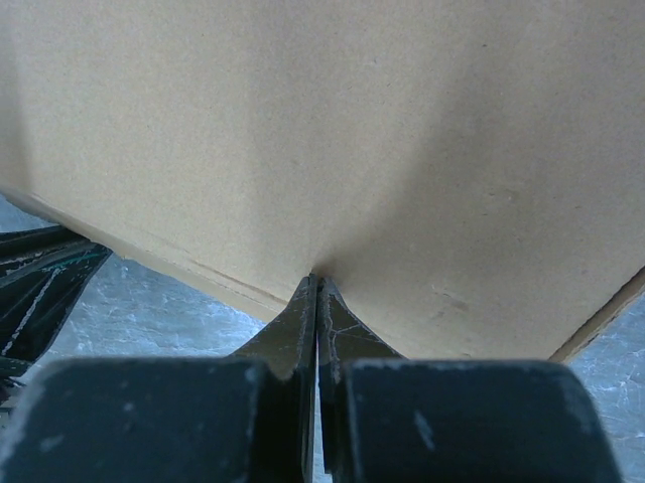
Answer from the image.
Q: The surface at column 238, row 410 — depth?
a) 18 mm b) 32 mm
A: b
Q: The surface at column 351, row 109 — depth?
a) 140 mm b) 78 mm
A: a
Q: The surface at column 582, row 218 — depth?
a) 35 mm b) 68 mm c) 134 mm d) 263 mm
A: c
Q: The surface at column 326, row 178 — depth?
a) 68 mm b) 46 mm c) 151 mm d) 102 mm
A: c
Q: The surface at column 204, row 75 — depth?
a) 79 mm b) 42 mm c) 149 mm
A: c
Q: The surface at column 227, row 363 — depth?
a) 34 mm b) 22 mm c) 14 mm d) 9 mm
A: a
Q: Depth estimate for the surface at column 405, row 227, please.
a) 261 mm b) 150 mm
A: b
